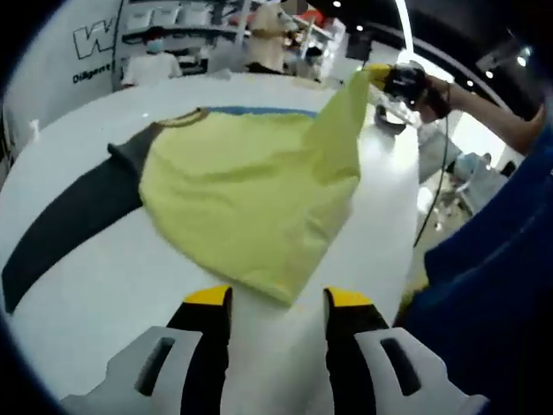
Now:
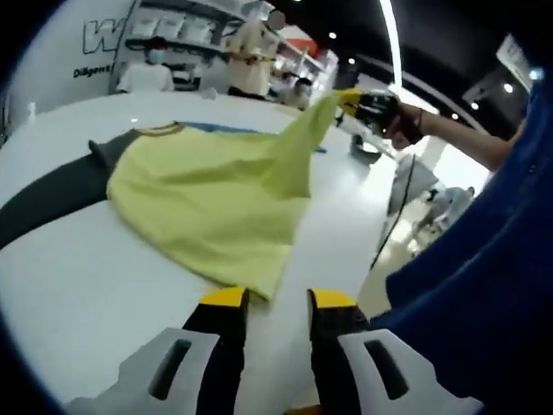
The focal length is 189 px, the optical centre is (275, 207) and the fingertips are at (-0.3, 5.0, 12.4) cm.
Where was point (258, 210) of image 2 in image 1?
[302, 196]
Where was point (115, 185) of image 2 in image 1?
[146, 188]
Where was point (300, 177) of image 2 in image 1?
[345, 158]
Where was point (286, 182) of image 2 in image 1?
[330, 162]
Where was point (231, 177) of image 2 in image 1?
[269, 164]
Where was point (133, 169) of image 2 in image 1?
[163, 167]
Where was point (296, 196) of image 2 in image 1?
[343, 176]
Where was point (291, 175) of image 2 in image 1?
[335, 154]
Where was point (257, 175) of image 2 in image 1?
[296, 157]
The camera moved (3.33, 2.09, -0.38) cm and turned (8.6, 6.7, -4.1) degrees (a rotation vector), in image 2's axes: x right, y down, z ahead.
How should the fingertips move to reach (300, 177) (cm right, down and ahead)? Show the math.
In image 1: (345, 158)
Lens distortion: too large to triangulate
Estimated depth ≈ 27.6 cm
Right of the camera = (x - centre x) × depth / focal length = (300 - 275) × 27.6 / 189 = 3.7 cm
Down from the camera = (y - centre y) × depth / focal length = (177 - 207) × 27.6 / 189 = -4.4 cm
Offset = (right, down, depth) - fingertips = (3.7, -4.4, 27.6) - (-0.3, 5.0, 12.4) = (4.0, -9.4, 15.2) cm
Between the fingers? no
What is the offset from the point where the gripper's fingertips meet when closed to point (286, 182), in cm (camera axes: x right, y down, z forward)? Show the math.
In image 1: (330, 162)
Lens distortion: too large to triangulate
Estimated depth ≈ 27.4 cm
Right of the camera = (x - centre x) × depth / focal length = (286 - 275) × 27.4 / 189 = 1.6 cm
Down from the camera = (y - centre y) × depth / focal length = (182 - 207) × 27.4 / 189 = -3.6 cm
Offset = (right, down, depth) - fingertips = (1.6, -3.6, 27.4) - (-0.3, 5.0, 12.4) = (1.9, -8.6, 15.0) cm
Between the fingers? no
